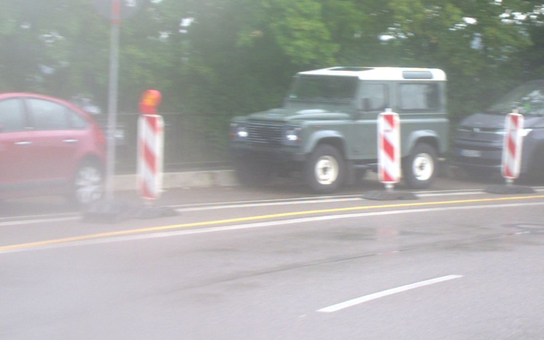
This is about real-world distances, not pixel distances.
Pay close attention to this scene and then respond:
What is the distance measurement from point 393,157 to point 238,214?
369 centimetres

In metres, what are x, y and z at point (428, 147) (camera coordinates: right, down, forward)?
(2.55, -0.37, 26.12)

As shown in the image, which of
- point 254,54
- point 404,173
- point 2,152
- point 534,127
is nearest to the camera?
point 2,152

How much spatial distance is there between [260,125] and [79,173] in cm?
580

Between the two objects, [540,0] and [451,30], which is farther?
[540,0]

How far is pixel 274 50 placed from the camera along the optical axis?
29.3m

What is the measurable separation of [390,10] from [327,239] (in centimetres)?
1642

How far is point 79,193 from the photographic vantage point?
1988 centimetres

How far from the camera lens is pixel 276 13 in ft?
88.7

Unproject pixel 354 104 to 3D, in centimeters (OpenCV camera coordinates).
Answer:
(130, -103, 2524)

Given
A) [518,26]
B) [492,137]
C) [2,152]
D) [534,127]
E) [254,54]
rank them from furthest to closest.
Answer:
[518,26] → [254,54] → [492,137] → [534,127] → [2,152]

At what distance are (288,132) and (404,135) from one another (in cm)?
193

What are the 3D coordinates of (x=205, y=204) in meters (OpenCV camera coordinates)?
(-0.94, 0.48, 22.37)

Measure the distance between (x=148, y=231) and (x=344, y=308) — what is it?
6362 millimetres

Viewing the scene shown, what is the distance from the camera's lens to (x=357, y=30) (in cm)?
3195

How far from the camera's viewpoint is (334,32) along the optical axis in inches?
1071

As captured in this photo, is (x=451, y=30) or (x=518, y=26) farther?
(x=518, y=26)

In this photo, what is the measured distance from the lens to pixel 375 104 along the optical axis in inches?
991

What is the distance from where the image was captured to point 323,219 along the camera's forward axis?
20367 millimetres

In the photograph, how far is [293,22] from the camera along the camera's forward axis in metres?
27.1

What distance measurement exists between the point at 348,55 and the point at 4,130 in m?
11.1

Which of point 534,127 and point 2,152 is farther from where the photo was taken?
point 534,127

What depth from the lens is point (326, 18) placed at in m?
27.3
